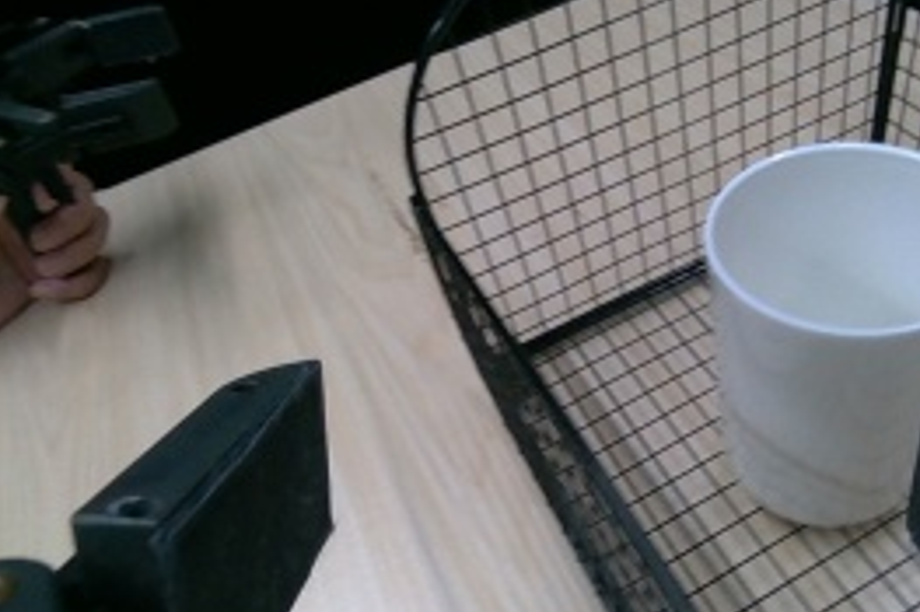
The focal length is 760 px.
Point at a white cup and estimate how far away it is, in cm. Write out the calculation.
Position in the image: (858, 239)
Endpoints: (750, 491), (894, 150)
Span in pixels = √((894 − 750)² + (491 − 150)²) = 370 px
True span ≈ 11.7 cm
Distance = focal length × true span / span in pixels = 760 × 11.7 / 370 = 24.0 cm
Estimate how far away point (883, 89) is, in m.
0.32
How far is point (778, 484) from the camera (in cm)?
24.5
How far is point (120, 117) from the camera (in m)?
0.33
